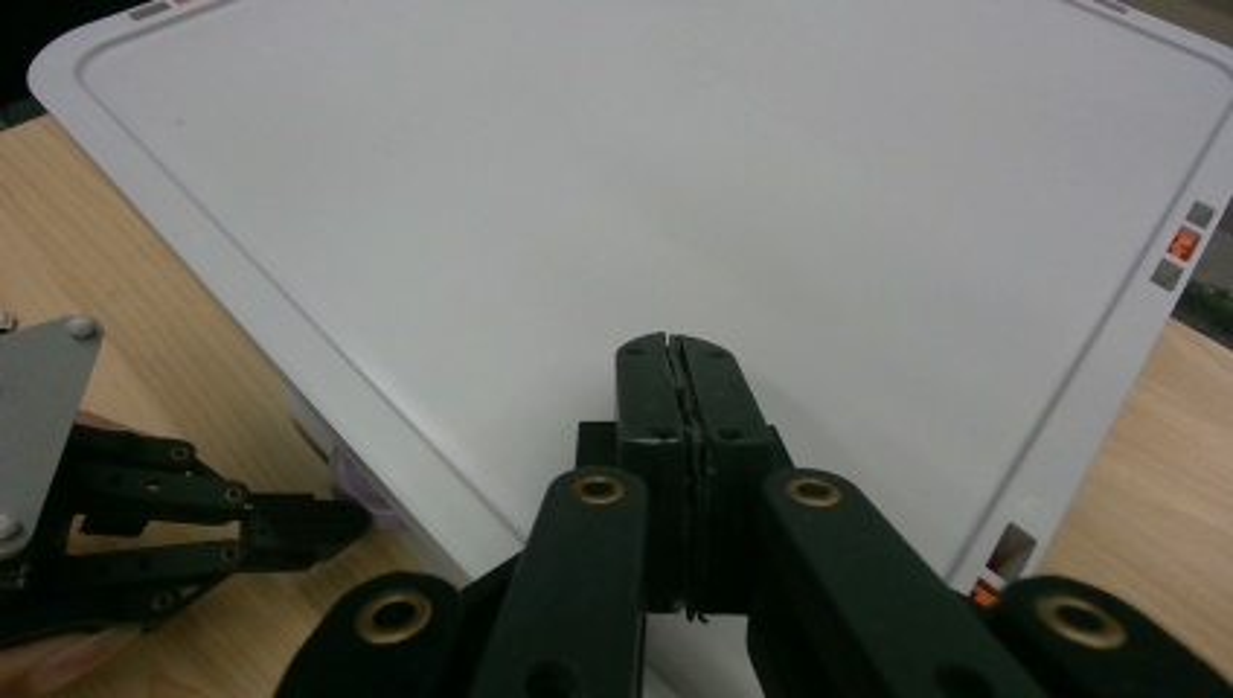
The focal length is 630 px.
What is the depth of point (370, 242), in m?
0.13
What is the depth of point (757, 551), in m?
0.07
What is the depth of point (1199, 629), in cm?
26.3
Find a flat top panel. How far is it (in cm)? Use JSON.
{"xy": [655, 175], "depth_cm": 14.8}
